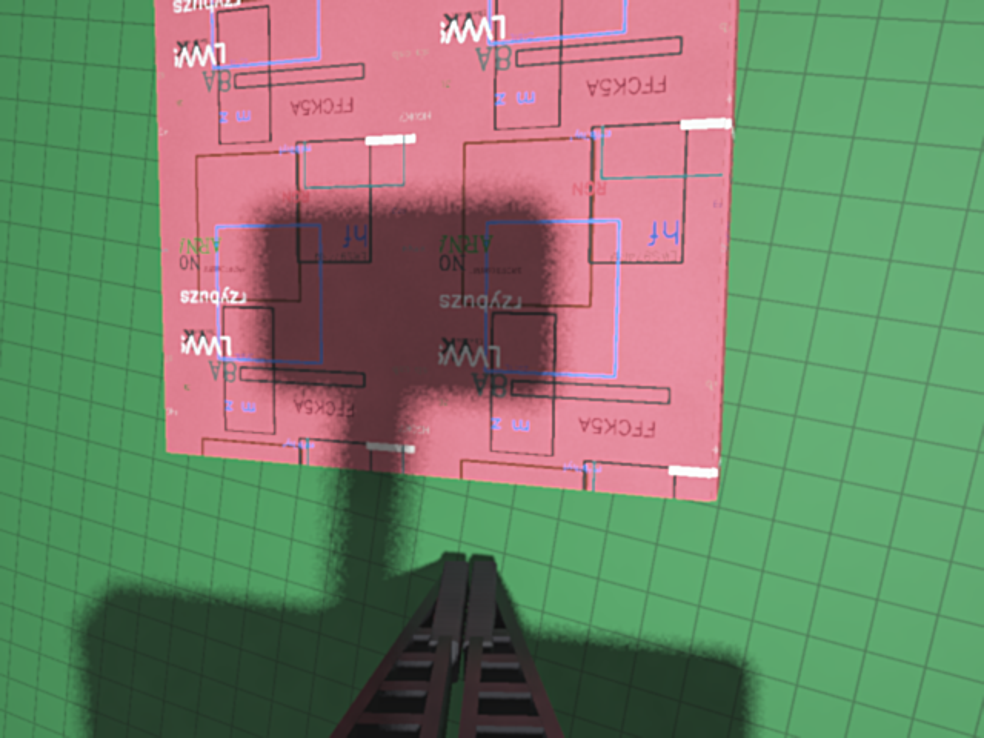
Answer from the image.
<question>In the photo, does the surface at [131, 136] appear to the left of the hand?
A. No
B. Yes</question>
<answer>B</answer>
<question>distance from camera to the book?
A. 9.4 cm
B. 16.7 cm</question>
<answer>B</answer>
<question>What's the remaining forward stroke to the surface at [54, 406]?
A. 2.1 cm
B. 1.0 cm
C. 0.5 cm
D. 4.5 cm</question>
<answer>D</answer>
